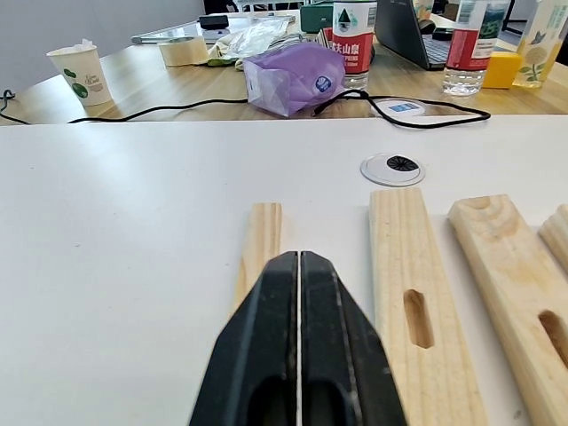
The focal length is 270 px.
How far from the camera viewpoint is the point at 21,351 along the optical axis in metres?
0.150

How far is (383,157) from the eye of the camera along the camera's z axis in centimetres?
27.9

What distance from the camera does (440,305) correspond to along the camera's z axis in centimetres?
13.5

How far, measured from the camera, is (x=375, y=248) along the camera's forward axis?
0.167 metres

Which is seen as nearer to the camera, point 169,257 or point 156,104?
point 169,257

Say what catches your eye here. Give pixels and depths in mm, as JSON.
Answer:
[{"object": "thin crossbar", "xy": [259, 245], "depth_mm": 191}]

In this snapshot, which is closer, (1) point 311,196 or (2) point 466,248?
(2) point 466,248

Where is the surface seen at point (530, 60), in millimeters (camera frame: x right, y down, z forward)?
(392, -288, 437)

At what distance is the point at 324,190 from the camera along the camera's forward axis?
0.245 m

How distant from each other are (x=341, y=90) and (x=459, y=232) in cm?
33.3

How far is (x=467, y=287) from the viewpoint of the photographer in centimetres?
16.4

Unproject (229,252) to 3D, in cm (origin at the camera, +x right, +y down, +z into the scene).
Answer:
(-4.7, 1.3, 19.7)

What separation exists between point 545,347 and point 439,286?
4.8 centimetres

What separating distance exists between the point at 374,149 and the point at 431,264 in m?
0.182

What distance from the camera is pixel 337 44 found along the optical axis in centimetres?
42.0

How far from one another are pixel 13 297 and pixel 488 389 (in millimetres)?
285

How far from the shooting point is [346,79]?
44.5 cm

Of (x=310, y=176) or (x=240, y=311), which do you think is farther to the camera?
(x=310, y=176)
